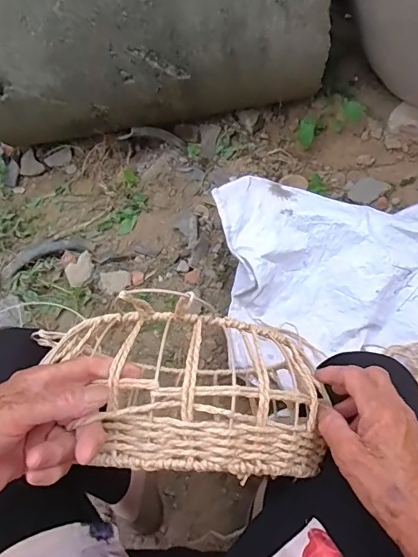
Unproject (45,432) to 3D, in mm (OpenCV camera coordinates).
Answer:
(-116, 109, 319)

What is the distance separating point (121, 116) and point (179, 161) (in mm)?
210

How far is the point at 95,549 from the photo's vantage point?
16.81 inches

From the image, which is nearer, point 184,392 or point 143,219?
point 184,392

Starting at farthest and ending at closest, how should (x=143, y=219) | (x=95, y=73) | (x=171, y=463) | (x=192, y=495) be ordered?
1. (x=143, y=219)
2. (x=95, y=73)
3. (x=192, y=495)
4. (x=171, y=463)

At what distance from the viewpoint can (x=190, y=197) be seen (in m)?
1.23

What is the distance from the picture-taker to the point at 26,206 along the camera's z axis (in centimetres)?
126.2

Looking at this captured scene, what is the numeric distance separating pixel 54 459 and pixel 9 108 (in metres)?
1.01

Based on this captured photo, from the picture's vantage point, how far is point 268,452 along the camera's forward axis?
1.136ft

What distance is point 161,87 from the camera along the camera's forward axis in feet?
3.59

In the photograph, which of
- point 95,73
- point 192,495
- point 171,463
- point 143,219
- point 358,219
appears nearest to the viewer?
point 171,463

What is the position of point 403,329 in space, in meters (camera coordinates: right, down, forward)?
(0.415, 0.109, 0.930)

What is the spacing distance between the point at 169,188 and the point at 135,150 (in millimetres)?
187

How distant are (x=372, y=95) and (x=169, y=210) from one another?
0.71 m

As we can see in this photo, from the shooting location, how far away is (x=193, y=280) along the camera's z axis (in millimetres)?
1058

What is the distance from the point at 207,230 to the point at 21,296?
1.572 feet

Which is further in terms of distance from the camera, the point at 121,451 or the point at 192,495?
the point at 192,495

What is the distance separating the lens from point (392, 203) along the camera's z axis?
114.0cm

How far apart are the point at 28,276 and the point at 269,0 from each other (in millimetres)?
837

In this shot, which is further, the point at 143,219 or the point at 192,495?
the point at 143,219

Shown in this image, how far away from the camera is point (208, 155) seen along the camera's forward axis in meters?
1.28

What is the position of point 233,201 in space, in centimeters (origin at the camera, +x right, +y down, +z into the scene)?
(5.3, -16.6, 95.5)

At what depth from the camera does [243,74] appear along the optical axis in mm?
1097
